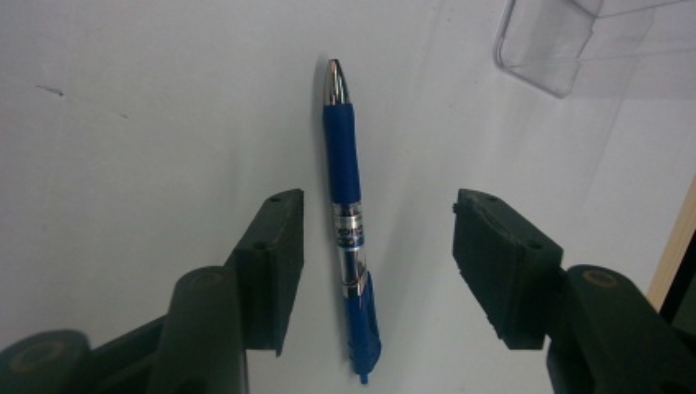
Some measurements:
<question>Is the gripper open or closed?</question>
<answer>The gripper is open, with a gap between its two fingers.</answer>
<question>Between the point at (x=603, y=109) and the point at (x=23, y=69), which is further from where the shot was taken?</question>
<answer>The point at (x=603, y=109)</answer>
<question>If you stretched a string from the point at (x=212, y=214) straight to the point at (x=309, y=312), how long would it be, in inches?</question>
<answer>About 2.5 inches</answer>
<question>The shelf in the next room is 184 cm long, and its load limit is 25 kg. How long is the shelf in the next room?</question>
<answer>The shelf in the next room is 184 cm long.</answer>
<question>If you stretched a string from the point at (x=23, y=69) straight to the point at (x=603, y=109), how long would it be, in inches?</question>
<answer>About 10.1 inches</answer>
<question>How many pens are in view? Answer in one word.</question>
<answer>One</answer>
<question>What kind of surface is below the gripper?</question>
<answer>It is a plain, light-coloured surface with a few small marks on it.</answer>
